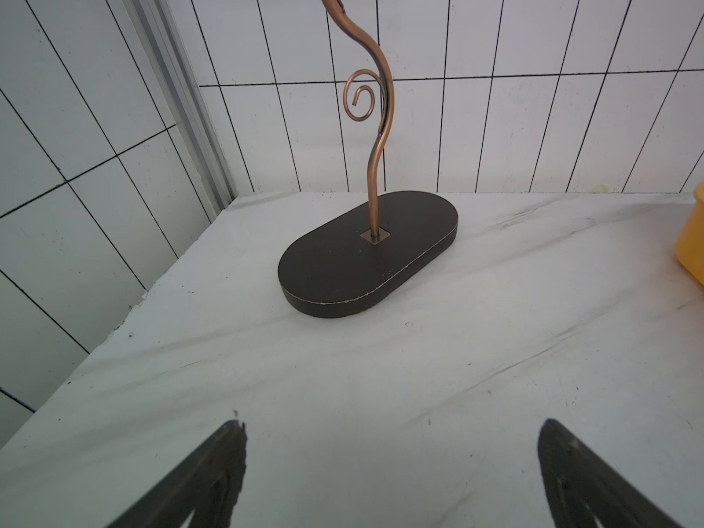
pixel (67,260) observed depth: 30.0 centimeters
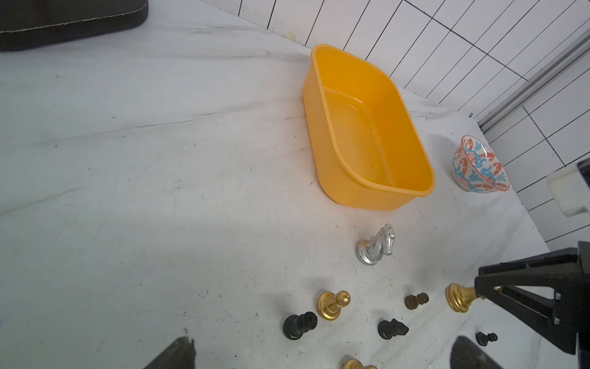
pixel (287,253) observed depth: 26.8 centimeters
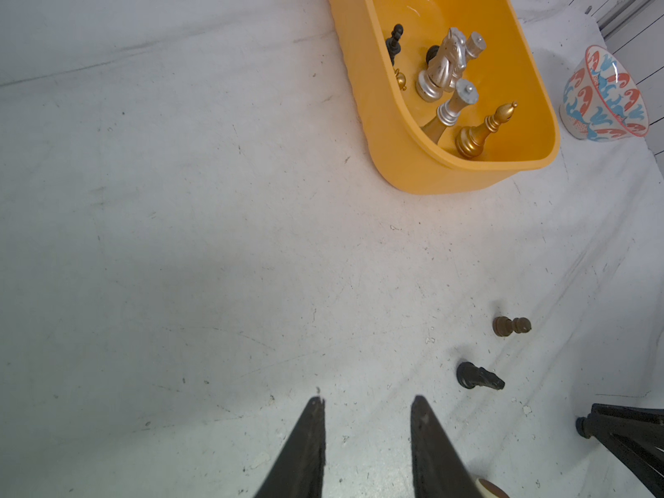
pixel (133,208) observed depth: 16.5 centimeters
